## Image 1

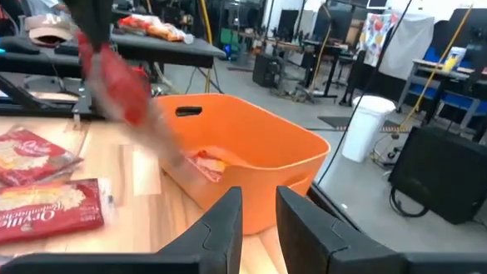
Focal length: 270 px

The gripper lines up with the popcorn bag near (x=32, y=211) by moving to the left.
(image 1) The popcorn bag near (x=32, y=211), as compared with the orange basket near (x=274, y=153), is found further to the left in the image.
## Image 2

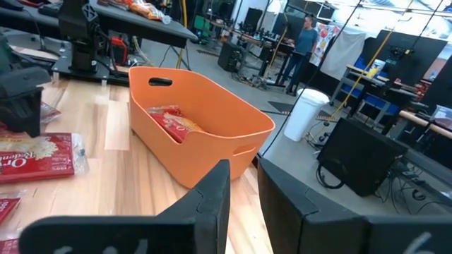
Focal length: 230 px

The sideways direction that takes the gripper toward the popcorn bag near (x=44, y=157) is left.
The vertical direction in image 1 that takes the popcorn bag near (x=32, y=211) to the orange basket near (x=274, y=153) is up.
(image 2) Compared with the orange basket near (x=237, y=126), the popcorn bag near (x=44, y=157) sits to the left in the photo.
